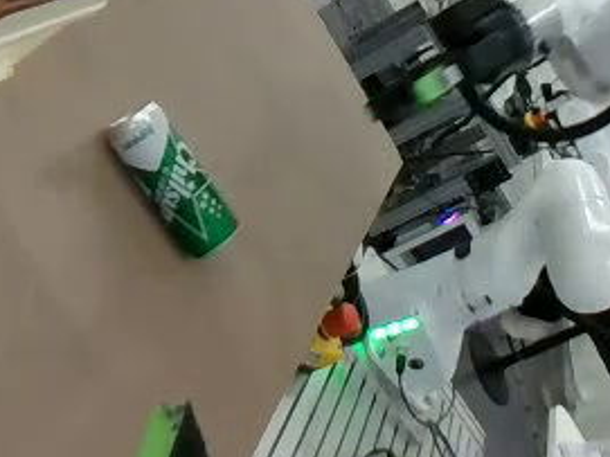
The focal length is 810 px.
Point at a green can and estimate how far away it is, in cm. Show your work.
Pixel: (163, 163)
Edges: (128, 114), (219, 246)
Size in pixels = √((219 - 128)² + (246 - 114)²) = 160 px
Real size ≈ 13.5 cm
Distance from the camera = focal length · real size / size in pixels = 810 · 13.5 / 160 = 68.3 cm
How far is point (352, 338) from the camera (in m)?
0.976
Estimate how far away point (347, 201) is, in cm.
103.5
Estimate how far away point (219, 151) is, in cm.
82.0
